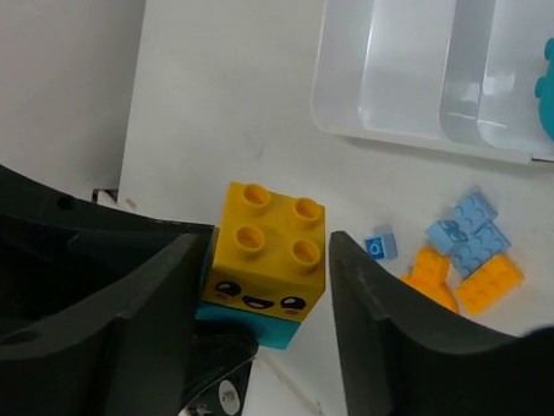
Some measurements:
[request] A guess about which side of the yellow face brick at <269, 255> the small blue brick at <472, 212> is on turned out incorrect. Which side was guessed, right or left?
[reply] left
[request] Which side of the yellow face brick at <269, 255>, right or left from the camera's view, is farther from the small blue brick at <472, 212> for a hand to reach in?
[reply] left
